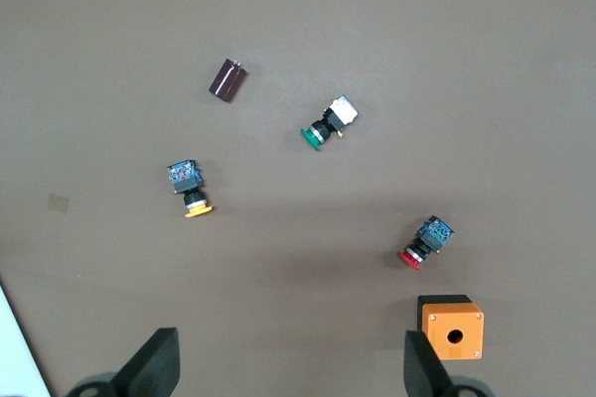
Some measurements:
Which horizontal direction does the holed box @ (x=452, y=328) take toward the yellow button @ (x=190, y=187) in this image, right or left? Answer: left
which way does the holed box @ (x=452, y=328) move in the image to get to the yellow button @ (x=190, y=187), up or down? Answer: up
